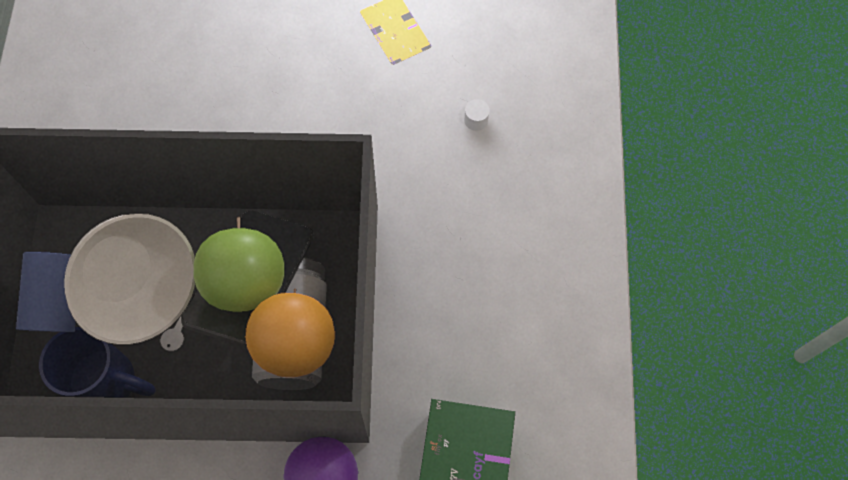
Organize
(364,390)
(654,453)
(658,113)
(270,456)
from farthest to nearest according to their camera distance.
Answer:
1. (658,113)
2. (654,453)
3. (270,456)
4. (364,390)

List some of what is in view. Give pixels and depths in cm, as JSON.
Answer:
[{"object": "mug", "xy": [85, 365], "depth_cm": 95.8}, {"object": "cylinder", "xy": [44, 293], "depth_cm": 84.5}]

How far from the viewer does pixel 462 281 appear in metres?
1.003

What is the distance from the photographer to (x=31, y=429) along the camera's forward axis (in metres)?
0.893

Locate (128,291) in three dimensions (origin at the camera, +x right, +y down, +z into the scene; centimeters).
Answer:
(-27.6, 4.8, 87.2)

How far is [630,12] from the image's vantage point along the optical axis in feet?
7.030

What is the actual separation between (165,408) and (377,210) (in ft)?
1.120

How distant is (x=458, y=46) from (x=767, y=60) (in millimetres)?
1244

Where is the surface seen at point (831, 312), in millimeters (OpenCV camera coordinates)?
(825, 147, 1887)

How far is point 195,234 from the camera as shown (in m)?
1.016

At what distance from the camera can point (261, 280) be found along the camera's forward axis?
0.823 metres

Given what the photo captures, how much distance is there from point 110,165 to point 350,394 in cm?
33.3

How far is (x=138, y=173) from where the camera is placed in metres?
0.946

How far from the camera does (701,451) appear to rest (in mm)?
1783

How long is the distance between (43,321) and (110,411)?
113 mm

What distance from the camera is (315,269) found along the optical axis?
0.946 m

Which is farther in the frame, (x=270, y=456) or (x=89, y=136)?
(x=270, y=456)

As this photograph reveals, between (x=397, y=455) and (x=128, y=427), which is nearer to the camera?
(x=128, y=427)
